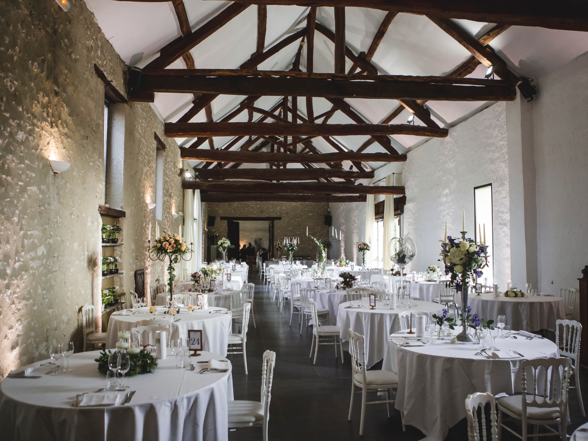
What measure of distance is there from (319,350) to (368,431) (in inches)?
106

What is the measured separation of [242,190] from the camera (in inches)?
552

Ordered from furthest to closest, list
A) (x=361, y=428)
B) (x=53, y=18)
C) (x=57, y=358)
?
(x=53, y=18) > (x=361, y=428) > (x=57, y=358)

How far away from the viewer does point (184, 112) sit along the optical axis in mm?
9827

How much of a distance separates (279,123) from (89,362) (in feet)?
20.8

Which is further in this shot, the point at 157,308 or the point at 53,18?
the point at 157,308

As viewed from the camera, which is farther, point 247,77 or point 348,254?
point 348,254

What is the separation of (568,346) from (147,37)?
21.2ft

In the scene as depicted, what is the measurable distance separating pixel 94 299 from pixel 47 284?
1.27m

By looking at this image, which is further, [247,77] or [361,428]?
[247,77]

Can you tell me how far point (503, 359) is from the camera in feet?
9.87

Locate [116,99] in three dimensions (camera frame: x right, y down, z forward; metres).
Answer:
(-2.59, -1.77, 6.16)

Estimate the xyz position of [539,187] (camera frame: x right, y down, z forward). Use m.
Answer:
(4.08, -0.55, 6.87)

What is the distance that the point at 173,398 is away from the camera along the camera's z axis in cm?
229

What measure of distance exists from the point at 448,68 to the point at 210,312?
6445 millimetres

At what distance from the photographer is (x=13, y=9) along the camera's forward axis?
3.32 m

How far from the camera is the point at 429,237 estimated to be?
10.7 meters

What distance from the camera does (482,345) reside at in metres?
3.36

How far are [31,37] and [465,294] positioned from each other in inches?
172

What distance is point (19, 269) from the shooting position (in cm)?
346

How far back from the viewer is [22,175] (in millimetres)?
3489

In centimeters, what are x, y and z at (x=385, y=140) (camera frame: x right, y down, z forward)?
(267, -235, 1214)

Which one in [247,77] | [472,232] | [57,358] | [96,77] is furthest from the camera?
[472,232]
